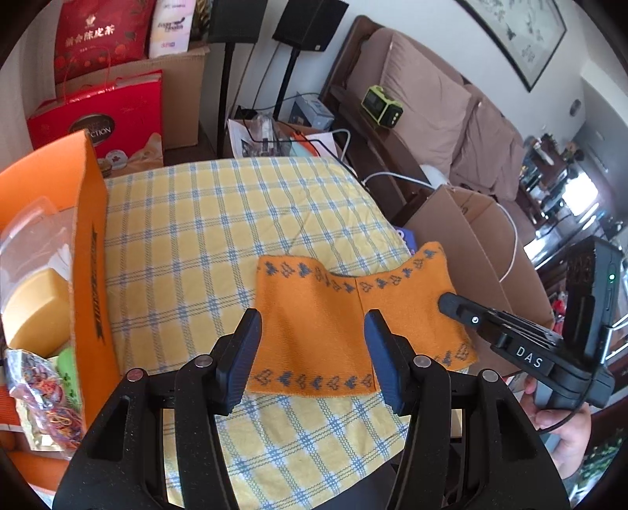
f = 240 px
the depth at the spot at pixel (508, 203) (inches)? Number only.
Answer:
54.3
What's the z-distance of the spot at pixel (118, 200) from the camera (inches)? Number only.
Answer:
8.5
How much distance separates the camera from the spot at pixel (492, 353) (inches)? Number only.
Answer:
10.7
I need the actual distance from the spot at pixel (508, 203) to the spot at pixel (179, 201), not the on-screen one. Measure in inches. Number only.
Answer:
80.4
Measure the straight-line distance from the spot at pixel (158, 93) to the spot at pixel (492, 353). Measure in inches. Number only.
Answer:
28.6
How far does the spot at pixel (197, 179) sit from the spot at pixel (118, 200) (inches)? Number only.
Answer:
4.2
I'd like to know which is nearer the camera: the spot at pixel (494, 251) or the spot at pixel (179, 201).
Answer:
spot at pixel (179, 201)
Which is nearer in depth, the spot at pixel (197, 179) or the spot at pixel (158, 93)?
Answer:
spot at pixel (197, 179)
